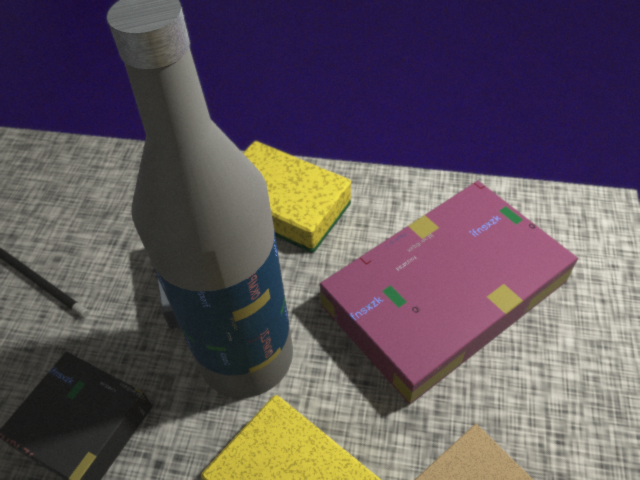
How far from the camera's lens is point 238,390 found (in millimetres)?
451

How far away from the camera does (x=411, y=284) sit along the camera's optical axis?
476 mm

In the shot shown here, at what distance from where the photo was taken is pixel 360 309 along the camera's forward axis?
46.4cm

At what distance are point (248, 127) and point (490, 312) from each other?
5.495ft

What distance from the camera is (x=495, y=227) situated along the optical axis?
50.8 cm

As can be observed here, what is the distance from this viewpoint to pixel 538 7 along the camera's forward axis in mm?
2394

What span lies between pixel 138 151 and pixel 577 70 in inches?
76.33

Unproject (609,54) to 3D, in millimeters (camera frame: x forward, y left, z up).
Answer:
(2194, -1047, 671)

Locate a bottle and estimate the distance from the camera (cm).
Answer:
(202, 211), 30.4 cm

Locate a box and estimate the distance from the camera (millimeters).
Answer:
(444, 287), 473 millimeters

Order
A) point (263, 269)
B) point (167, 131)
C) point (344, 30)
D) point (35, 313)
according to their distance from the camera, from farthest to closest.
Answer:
point (344, 30)
point (35, 313)
point (263, 269)
point (167, 131)

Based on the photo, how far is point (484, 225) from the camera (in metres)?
0.509

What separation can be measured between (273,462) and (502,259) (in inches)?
9.33

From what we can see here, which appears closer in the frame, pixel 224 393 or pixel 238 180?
pixel 238 180

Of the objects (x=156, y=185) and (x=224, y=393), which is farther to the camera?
(x=224, y=393)

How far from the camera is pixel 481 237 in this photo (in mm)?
502

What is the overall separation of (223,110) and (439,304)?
1.754 metres

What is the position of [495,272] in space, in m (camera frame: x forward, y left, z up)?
(0.480, -0.139, -0.026)

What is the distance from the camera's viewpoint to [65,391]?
0.441 meters
